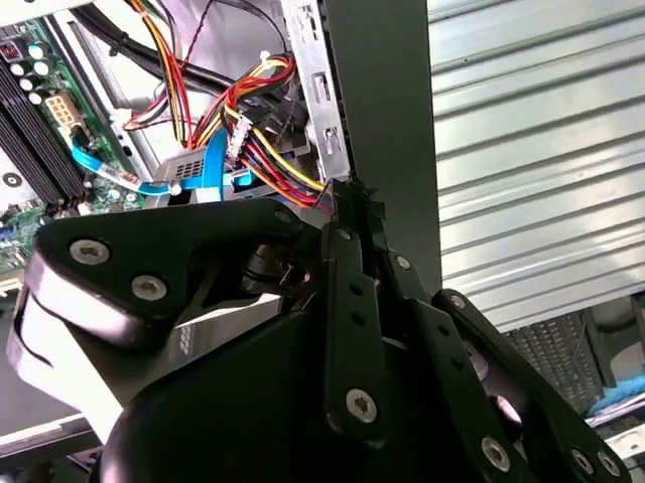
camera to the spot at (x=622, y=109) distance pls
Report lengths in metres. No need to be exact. ~0.38 metres
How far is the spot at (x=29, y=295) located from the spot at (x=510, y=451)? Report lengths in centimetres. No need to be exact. ~9 centimetres
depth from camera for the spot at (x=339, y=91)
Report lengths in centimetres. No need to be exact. ~15 centimetres
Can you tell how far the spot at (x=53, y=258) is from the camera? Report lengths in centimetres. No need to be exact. ~7 centimetres
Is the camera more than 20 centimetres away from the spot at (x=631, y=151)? yep
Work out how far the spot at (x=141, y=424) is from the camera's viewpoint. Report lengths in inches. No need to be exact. ~2 inches
